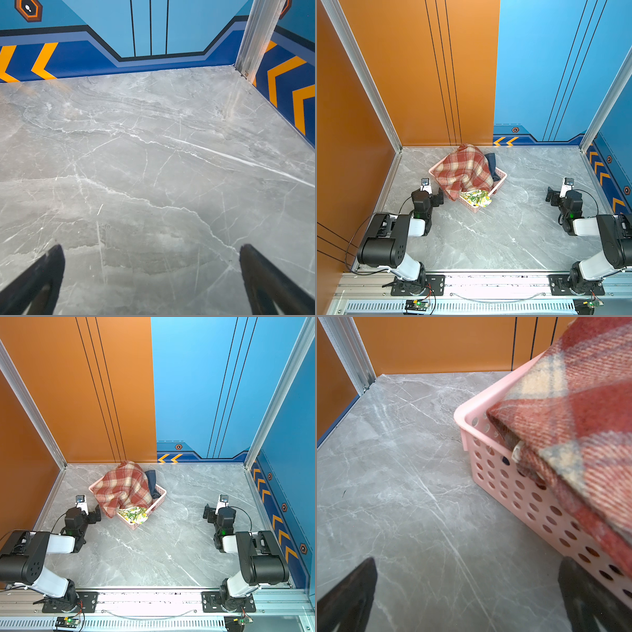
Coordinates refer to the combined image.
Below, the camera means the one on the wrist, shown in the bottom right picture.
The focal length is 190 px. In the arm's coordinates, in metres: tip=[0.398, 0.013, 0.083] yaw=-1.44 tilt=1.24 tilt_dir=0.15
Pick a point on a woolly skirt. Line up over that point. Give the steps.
Woolly skirt: pixel (628, 441)
Going straight down, the gripper lands at: (473, 599)
Gap right in the image ≈ 0.065 m
Gap up in the image ≈ 0.025 m
Image right, in the arm's axes = (cos(yaw), sin(yaw)) = (cos(-1.44), sin(-1.44)) = (0.130, -0.991)
Image up, in the arm's axes = (-sin(yaw), cos(yaw)) = (0.991, 0.130)
Move = gap right × image right + gap up × image up = 0.065 × (0.130, -0.991) + 0.025 × (0.991, 0.130) = (0.033, -0.061) m
Target = tip + move = (0.398, 0.013) + (0.033, -0.061) = (0.431, -0.048) m
Distance to move = √(0.033² + (-0.061)²) = 0.069 m
Lined up already (within 0.02 m)? 0.069 ≥ 0.02, so no
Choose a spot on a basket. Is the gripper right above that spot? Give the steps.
Basket: pixel (477, 404)
Going straight down, the gripper lands at: (473, 599)
Gap right in the image ≈ 0.011 m
Gap up in the image ≈ 0.122 m
Image right, in the arm's axes = (cos(yaw), sin(yaw)) = (cos(-1.44), sin(-1.44)) = (0.130, -0.991)
Image up, in the arm's axes = (-sin(yaw), cos(yaw)) = (0.991, 0.130)
Move = gap right × image right + gap up × image up = 0.011 × (0.130, -0.991) + 0.122 × (0.991, 0.130) = (0.122, 0.005) m
Target = tip + move = (0.398, 0.013) + (0.122, 0.005) = (0.520, 0.018) m
Distance to move = √(0.122² + 0.005²) = 0.122 m
Lined up (within 0.02 m)? 0.122 ≥ 0.02, so no
